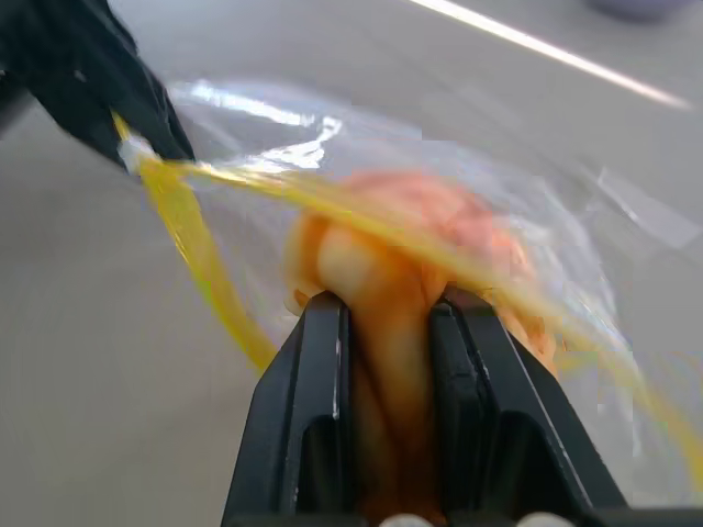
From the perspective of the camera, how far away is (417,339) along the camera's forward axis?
0.07m

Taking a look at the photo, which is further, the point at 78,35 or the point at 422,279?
the point at 78,35

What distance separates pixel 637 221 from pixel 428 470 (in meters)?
0.24

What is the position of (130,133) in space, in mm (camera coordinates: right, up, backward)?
(-71, 43, -142)

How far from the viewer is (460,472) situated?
6.2 centimetres

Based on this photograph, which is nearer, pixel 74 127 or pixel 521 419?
pixel 521 419

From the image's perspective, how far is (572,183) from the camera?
26.4 cm

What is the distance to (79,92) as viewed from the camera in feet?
0.46

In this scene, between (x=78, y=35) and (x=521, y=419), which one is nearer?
(x=521, y=419)

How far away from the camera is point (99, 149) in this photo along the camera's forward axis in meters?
0.15

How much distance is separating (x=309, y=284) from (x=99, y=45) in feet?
0.38

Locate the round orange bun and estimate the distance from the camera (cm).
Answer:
[400,264], 7.6 cm

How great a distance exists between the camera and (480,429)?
60 mm

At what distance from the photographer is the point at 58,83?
0.14 m

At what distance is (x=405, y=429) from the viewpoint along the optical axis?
6.8 cm

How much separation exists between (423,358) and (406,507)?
2.3 cm

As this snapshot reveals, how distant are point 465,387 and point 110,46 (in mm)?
149

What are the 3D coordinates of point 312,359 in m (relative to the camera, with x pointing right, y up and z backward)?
(-0.005, -0.015, -0.065)
